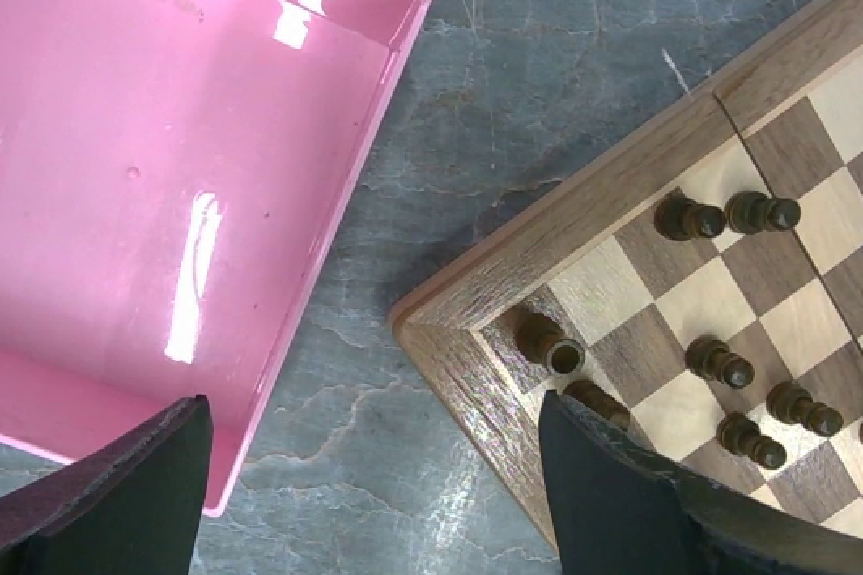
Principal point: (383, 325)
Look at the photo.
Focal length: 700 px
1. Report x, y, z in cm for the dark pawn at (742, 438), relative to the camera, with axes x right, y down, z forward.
(13.5, 4.2, 26.1)
